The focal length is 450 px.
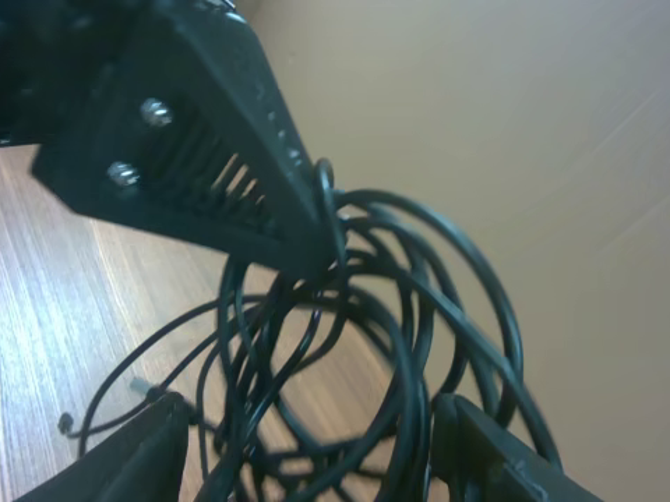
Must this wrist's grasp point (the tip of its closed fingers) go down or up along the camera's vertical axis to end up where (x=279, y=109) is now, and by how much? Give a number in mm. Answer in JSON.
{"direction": "up", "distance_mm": 77}

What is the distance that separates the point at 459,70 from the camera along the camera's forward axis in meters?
0.665

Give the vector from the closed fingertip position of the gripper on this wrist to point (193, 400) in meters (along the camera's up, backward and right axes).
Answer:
(-0.132, -0.400, -0.153)

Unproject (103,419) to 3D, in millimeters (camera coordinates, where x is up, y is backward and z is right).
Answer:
(-162, -425, -222)

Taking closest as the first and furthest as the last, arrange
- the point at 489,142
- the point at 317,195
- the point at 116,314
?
the point at 317,195 → the point at 116,314 → the point at 489,142

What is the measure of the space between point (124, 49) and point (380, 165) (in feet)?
2.192

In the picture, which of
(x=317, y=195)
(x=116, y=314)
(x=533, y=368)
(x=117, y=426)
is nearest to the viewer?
(x=317, y=195)

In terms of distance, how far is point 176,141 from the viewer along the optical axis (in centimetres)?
12.2

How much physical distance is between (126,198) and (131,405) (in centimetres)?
39.5

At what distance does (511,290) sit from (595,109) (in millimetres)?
244

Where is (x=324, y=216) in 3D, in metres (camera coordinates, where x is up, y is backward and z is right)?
(0.010, -0.131, -0.003)

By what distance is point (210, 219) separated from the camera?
0.130m

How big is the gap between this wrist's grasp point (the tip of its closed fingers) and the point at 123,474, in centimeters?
4.2

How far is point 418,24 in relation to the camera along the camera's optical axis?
71.3 cm

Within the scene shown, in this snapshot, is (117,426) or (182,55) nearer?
(182,55)

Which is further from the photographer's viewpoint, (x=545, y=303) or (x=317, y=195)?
(x=545, y=303)

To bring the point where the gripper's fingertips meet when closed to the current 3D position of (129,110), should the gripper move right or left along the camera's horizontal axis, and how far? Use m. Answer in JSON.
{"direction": "left", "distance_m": 0.050}

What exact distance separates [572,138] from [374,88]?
33.2 cm

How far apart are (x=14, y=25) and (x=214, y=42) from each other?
0.145 feet

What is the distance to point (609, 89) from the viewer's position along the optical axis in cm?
54.1

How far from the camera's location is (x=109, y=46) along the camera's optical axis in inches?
4.27

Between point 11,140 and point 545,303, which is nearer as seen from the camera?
point 11,140

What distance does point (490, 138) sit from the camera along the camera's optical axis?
0.634 m

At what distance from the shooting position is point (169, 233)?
5.22 inches

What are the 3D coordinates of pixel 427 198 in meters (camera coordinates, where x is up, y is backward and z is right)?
(0.080, -0.699, 0.142)

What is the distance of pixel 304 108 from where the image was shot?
0.876m

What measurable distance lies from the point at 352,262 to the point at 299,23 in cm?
88.7
